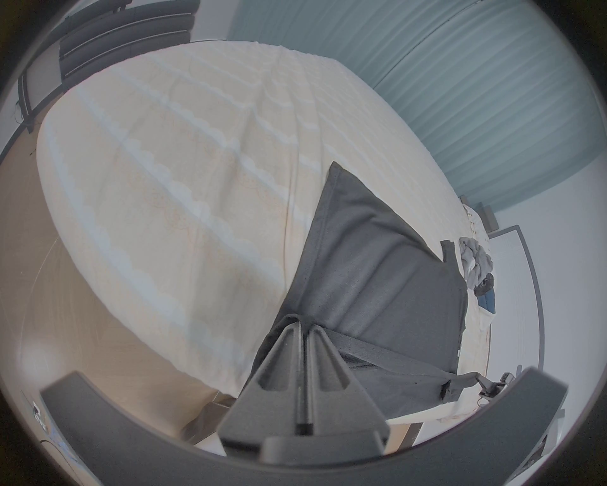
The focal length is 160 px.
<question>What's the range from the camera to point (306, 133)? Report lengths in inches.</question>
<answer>About 9.0 in.</answer>
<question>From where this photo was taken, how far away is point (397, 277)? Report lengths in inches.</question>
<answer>Roughly 8.6 in from the viewpoint.</answer>
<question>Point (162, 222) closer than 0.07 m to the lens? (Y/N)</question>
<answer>N</answer>
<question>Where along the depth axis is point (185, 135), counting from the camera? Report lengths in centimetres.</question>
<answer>I'd say 13.6 cm.</answer>
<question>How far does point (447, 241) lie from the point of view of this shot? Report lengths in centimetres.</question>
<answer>It's about 40.4 cm away.</answer>
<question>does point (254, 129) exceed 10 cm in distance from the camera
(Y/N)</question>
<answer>Y</answer>
